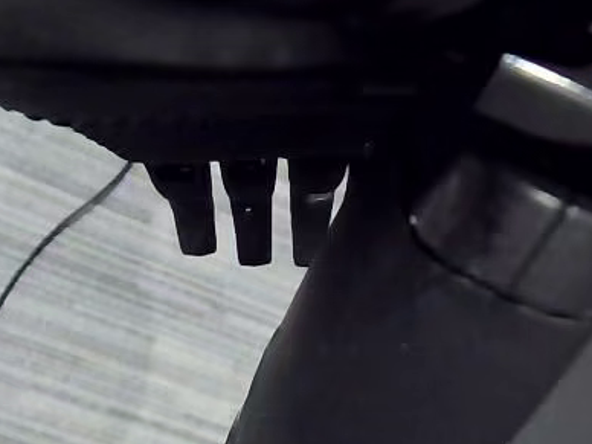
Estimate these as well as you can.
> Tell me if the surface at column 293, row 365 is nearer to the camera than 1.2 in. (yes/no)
No.
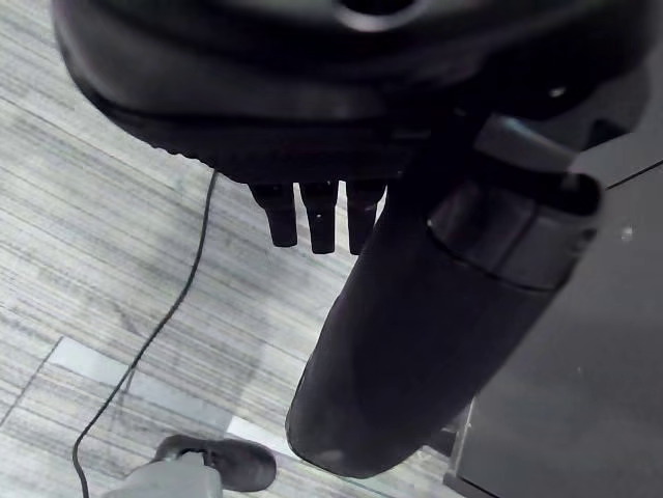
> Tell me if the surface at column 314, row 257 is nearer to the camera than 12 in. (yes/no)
No.
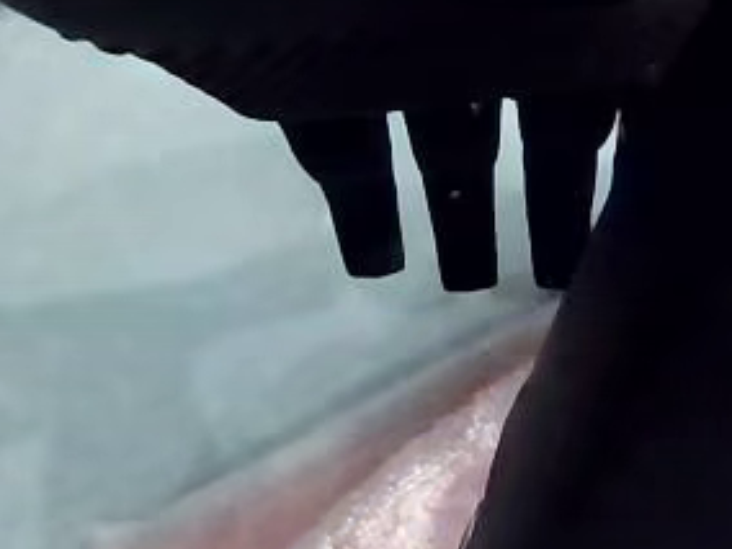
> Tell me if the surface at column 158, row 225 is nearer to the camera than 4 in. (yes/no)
No.
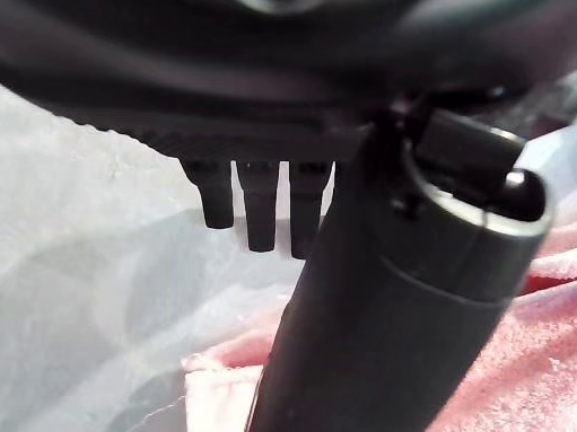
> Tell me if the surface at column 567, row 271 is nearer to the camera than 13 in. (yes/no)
Yes.
